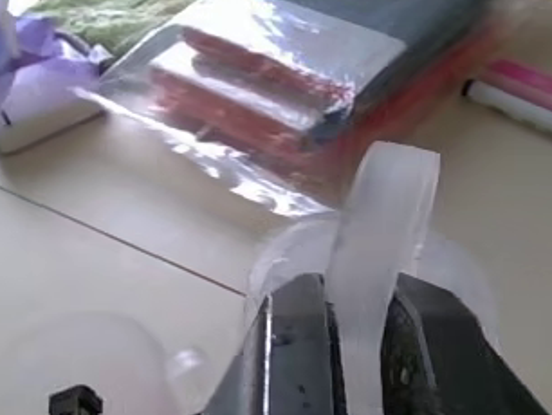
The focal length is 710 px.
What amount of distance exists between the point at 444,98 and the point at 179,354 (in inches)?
10.43

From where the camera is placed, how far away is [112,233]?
45.7cm

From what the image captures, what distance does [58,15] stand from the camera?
686mm

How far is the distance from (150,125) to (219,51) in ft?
0.23

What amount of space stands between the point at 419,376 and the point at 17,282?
0.41 meters

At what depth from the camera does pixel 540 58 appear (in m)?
0.53

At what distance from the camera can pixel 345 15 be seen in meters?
0.49

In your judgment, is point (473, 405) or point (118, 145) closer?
point (473, 405)

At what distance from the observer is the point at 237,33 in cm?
49.5

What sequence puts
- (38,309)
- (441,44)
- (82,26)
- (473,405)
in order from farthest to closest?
1. (82,26)
2. (441,44)
3. (38,309)
4. (473,405)

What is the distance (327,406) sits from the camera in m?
0.07

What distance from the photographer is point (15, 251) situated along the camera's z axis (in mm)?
459

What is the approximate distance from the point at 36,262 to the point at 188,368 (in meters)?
0.14

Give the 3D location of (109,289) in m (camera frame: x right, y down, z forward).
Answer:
(-0.098, 0.048, 0.417)

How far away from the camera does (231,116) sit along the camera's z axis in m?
0.48

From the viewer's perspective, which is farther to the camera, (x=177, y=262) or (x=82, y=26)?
(x=82, y=26)

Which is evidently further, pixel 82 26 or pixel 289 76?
pixel 82 26

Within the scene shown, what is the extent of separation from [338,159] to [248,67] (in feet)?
0.31

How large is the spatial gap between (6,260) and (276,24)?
237 millimetres

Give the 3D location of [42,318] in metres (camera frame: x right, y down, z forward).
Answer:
(-0.135, 0.064, 0.406)

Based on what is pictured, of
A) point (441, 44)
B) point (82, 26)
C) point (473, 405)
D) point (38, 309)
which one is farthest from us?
point (82, 26)

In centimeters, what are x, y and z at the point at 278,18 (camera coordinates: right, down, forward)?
(0.1, -12.7, 50.0)

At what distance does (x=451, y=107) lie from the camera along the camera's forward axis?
502 mm
